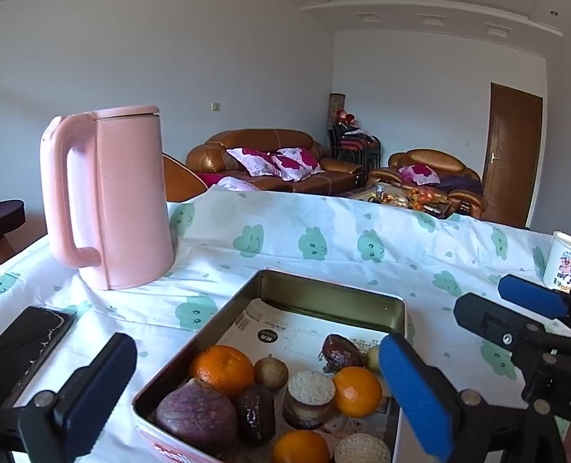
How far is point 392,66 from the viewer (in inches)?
152.91

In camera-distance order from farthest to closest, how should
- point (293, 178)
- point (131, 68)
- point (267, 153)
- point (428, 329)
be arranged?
1. point (267, 153)
2. point (293, 178)
3. point (131, 68)
4. point (428, 329)

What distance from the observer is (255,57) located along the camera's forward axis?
3017 mm

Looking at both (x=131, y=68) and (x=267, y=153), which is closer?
(x=131, y=68)

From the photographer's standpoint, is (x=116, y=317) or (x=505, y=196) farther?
(x=505, y=196)

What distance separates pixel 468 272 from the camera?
40.5cm

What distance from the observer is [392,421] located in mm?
171

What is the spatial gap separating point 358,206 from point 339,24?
482.0cm

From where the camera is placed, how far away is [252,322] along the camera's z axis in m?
0.275

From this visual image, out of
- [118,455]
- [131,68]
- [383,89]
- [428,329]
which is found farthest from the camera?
[383,89]

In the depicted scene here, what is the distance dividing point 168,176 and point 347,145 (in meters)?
3.347

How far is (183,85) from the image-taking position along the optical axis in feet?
7.842

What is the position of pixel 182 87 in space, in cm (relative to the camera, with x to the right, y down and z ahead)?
(-92.6, -136.9, 238.9)

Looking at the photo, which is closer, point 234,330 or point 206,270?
point 234,330

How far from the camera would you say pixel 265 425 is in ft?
0.481

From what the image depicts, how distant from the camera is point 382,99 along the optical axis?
4128 millimetres

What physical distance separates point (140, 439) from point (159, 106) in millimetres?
2666

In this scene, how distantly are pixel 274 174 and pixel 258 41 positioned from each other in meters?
1.823

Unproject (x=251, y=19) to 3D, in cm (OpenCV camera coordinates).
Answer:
(-32.7, -251.2, 278.8)

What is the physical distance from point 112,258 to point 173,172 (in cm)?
103.1

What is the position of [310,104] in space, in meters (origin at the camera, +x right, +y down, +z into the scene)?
(0.409, -1.895, 4.111)

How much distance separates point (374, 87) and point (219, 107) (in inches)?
106.16

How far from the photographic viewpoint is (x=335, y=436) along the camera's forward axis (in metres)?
0.165
